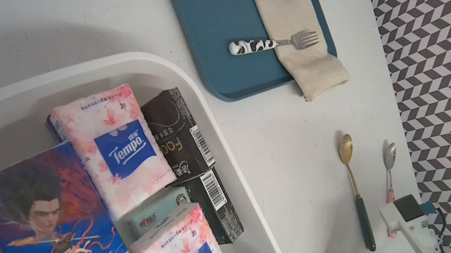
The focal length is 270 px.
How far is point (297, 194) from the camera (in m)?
0.371
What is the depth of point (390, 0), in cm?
68.2
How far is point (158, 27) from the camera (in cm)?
29.3
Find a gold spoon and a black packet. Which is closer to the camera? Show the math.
Gold spoon: at (347, 146), depth ≈ 44.6 cm
Black packet: at (178, 138), depth ≈ 20.2 cm
Depths: 20.2 < 44.6
Closer to the camera: black packet
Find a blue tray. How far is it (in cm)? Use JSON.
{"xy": [219, 18], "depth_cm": 34.1}
